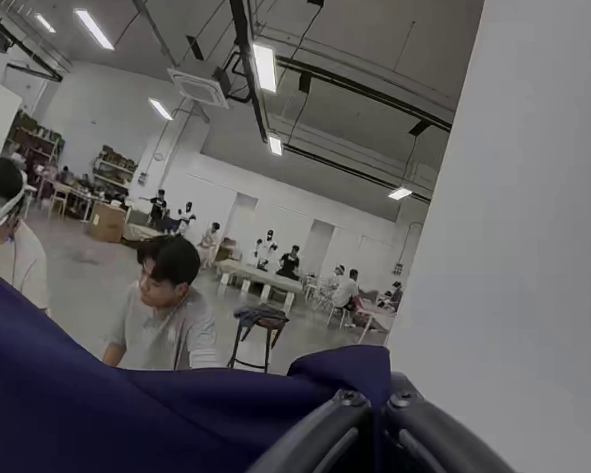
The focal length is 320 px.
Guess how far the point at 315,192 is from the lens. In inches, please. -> 310.2 inches.
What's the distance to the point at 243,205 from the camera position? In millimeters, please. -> 7955 millimeters.
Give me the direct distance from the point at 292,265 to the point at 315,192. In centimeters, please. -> 187.9 centimeters.
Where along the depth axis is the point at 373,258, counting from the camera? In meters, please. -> 7.537 meters.
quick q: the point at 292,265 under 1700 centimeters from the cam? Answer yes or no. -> Yes.
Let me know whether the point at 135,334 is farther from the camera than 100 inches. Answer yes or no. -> No.
